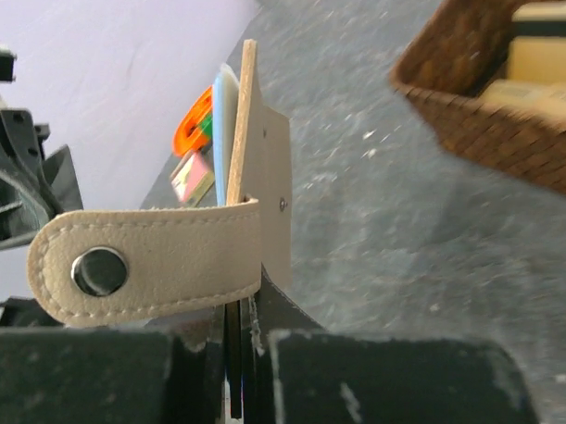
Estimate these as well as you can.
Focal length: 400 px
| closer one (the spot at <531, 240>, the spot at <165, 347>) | The spot at <165, 347> |
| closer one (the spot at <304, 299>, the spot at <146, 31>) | The spot at <304, 299> |
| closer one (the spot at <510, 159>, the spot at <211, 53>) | The spot at <510, 159> |
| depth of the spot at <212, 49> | 87cm |
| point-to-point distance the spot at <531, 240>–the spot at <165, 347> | 26cm |
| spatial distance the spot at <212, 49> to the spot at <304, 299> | 70cm |
